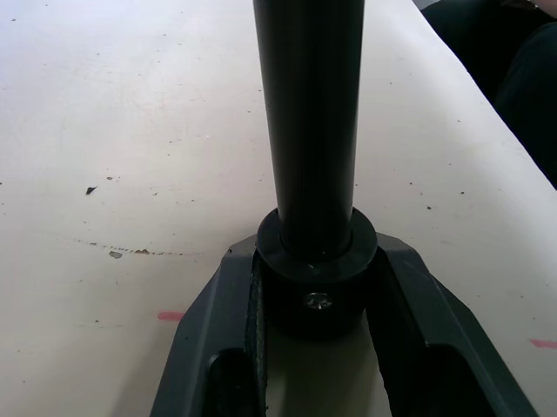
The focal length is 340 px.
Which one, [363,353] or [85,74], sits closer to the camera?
[363,353]

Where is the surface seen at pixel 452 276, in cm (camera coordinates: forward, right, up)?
(10.3, 5.2, -2.0)

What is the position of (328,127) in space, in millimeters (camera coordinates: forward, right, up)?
(60, 8, 14)

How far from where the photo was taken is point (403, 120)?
0.551 ft

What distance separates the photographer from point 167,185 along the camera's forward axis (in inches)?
5.15

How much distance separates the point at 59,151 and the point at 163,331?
104 millimetres

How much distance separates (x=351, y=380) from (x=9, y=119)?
0.19 meters

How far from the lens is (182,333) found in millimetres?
62

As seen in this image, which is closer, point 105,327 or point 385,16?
point 105,327

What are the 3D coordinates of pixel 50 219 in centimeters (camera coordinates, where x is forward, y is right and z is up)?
(12.1, -8.2, -0.3)

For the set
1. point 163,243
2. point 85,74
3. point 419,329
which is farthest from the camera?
point 85,74

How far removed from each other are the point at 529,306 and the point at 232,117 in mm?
137

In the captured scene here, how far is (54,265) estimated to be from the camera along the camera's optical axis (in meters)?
0.11

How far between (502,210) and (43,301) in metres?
0.15

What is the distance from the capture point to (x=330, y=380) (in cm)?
8.3

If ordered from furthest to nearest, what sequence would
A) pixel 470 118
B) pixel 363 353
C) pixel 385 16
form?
pixel 385 16 > pixel 470 118 > pixel 363 353

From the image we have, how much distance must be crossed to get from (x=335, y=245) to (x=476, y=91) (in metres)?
0.17

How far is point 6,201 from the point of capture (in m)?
0.13

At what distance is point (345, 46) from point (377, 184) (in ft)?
0.28

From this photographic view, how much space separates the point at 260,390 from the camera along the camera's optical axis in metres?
0.06

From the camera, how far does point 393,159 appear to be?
145 millimetres

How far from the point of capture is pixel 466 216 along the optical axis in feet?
0.40

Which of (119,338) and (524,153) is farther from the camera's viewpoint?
(524,153)
